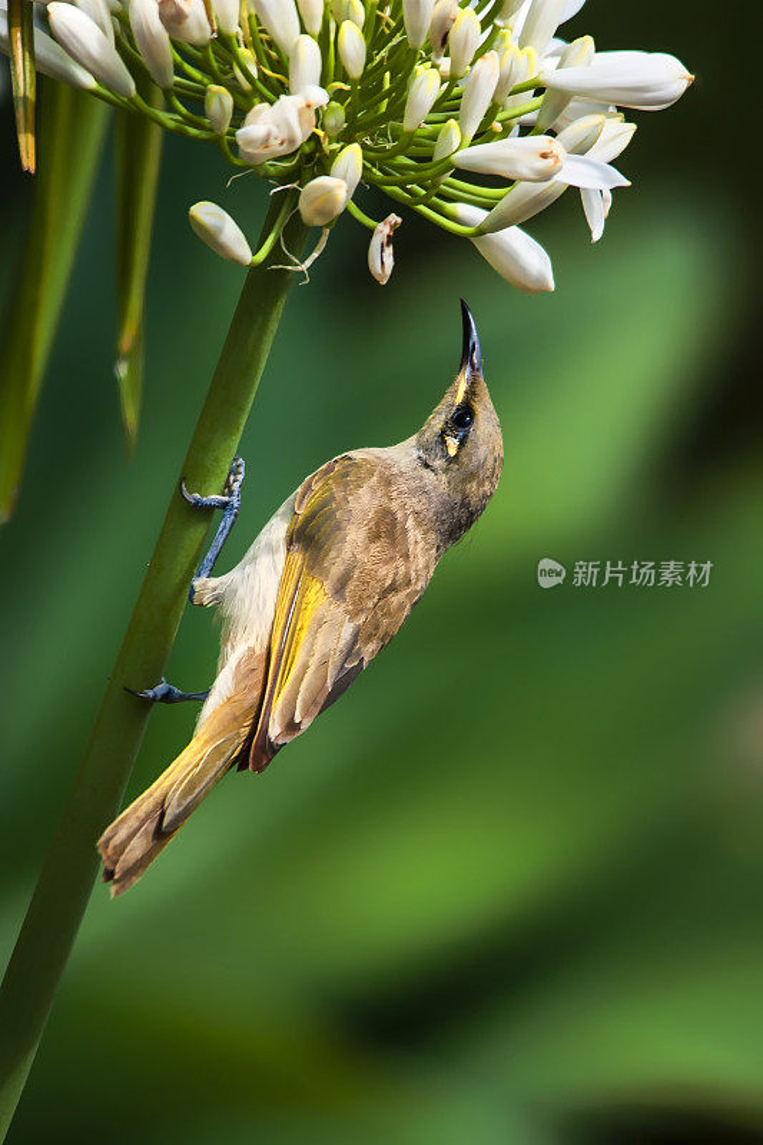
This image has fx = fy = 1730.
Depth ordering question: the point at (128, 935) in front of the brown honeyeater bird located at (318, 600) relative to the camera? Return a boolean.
false
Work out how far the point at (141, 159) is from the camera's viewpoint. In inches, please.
That's 13.6 inches.
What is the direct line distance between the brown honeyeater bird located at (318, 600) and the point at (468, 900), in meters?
Best guess: 0.165 meters.
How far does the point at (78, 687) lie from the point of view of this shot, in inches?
I'd say 18.5 inches.
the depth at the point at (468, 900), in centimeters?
Around 46.5 centimeters.
